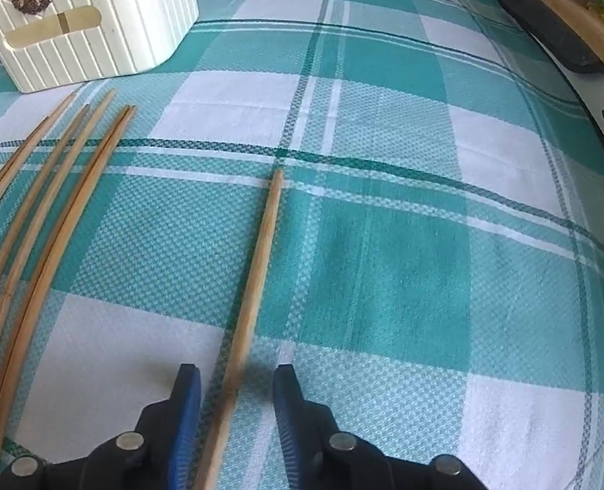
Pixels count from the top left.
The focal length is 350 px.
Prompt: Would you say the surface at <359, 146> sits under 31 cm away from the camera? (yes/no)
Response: Yes.

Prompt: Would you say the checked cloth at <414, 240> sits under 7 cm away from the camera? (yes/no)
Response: No.

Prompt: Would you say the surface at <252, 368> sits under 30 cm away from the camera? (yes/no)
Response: Yes.

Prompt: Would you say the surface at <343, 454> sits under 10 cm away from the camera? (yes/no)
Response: Yes.

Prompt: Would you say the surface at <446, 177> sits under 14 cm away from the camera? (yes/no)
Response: No.

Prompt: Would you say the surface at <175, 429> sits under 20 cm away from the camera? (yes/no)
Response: Yes.

